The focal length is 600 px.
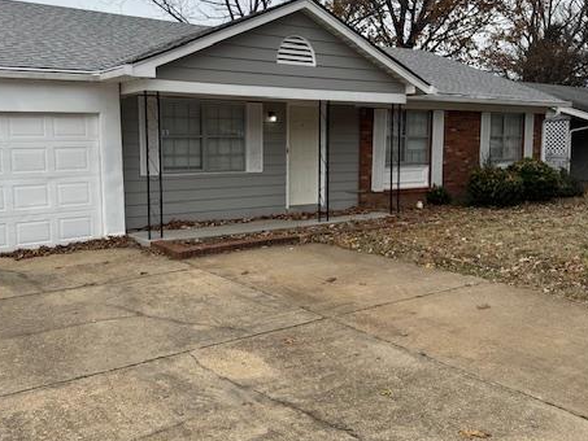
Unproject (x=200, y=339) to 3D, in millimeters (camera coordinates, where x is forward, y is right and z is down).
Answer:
(4989, -785, 993)

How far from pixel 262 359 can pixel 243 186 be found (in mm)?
6651

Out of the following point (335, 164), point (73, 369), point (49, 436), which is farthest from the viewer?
point (335, 164)

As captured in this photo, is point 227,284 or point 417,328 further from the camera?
point 227,284

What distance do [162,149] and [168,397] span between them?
21.8 ft

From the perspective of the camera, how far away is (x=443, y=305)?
241 inches

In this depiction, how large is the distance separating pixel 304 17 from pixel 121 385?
7.68 meters

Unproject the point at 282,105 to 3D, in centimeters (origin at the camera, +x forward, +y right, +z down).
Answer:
(1129, -23, -218)

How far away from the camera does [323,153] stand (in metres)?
12.1

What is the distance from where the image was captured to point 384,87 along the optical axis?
11187mm

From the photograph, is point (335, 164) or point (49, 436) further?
point (335, 164)

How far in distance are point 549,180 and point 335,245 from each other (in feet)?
25.9

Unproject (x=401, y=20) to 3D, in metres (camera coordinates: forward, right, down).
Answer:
(27.75, 4.95, -9.27)

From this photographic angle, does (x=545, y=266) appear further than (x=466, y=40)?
No

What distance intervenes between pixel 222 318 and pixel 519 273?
12.7 feet

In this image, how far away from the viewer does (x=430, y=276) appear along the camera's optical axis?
7.32 meters

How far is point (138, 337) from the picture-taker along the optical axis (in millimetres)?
4987

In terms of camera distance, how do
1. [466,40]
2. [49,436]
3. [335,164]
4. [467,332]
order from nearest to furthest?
1. [49,436]
2. [467,332]
3. [335,164]
4. [466,40]

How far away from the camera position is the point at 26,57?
833 centimetres

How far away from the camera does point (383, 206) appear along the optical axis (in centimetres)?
1310

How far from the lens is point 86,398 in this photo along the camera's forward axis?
379 centimetres

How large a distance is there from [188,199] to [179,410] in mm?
6893

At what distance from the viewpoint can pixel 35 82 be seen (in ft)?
26.8
